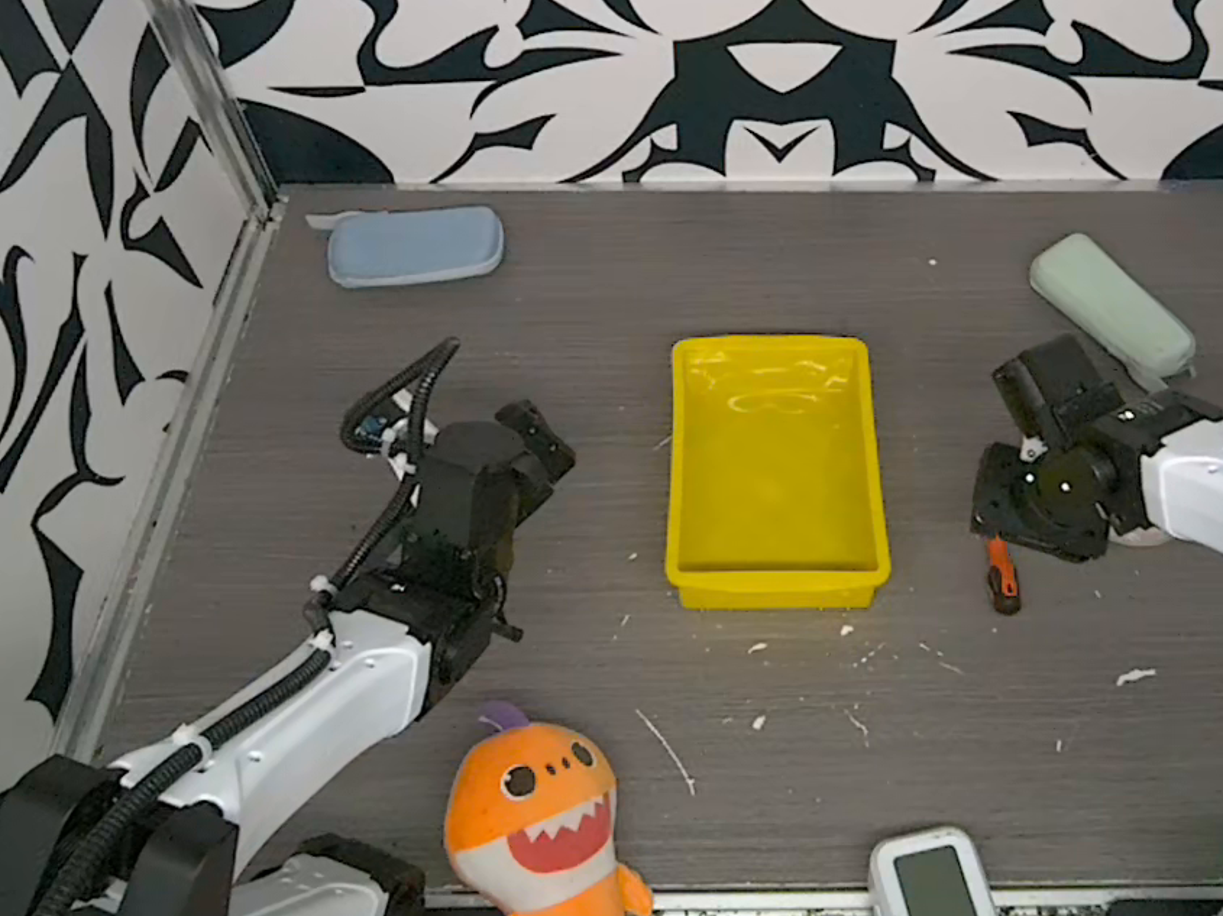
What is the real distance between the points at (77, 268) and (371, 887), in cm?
60.6
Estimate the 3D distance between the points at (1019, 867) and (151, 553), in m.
0.795
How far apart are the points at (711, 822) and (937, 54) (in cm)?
76.4
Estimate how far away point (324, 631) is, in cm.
59.1
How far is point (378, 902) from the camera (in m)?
0.648
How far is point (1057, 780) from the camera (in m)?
0.841
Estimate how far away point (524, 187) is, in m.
1.273
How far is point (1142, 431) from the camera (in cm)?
65.3
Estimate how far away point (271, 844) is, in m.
0.505
